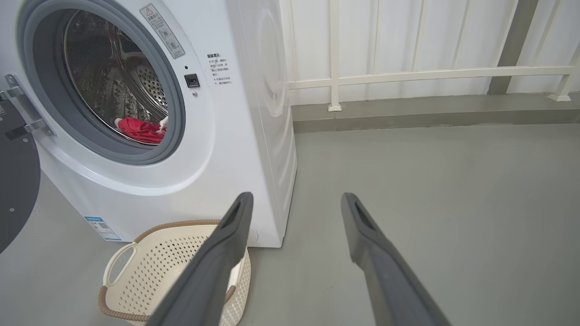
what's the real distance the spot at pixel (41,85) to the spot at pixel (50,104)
~4.0cm
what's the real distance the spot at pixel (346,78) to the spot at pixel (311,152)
~42.3cm
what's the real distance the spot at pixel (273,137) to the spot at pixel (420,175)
~57.8cm
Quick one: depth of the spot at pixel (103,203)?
~57.7cm
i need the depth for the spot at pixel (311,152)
~101.7cm
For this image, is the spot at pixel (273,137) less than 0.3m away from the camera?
No
